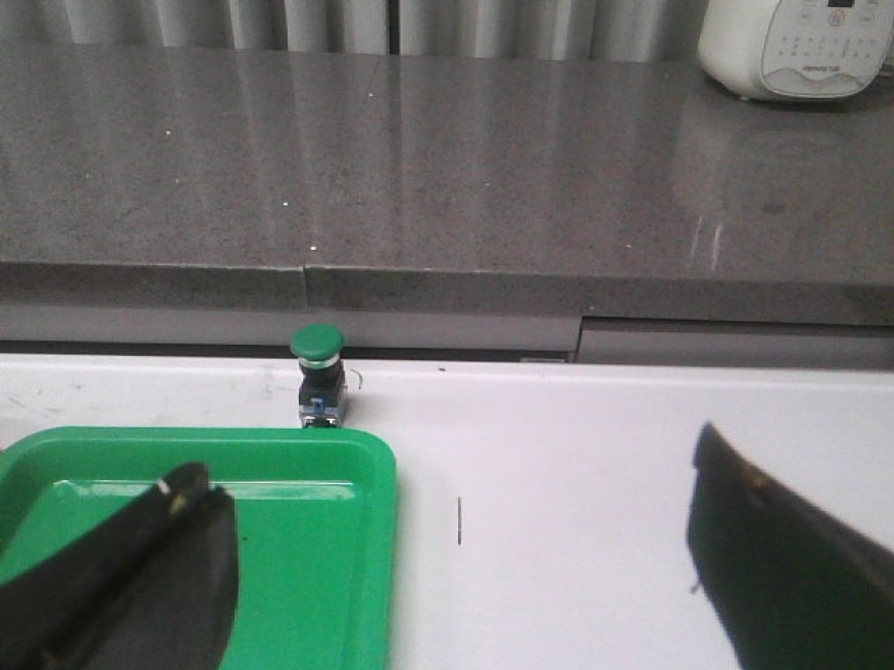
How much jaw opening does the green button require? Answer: 3.5 cm
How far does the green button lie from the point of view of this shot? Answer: Roughly 48.8 cm from the viewpoint.
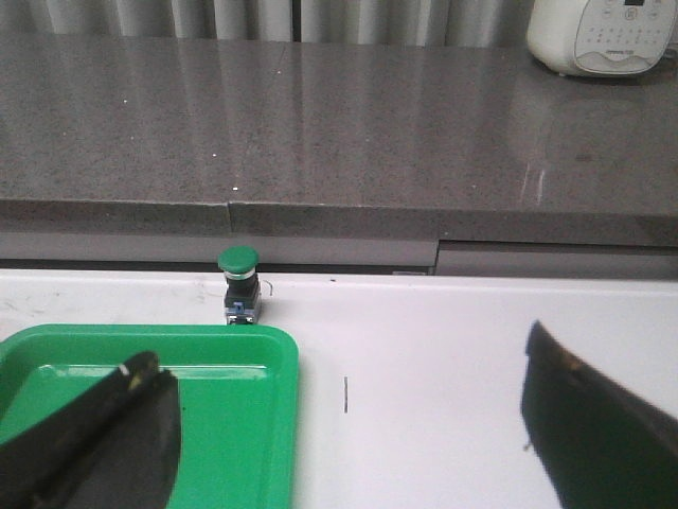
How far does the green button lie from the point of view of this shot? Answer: Roughly 48.8 cm from the viewpoint.
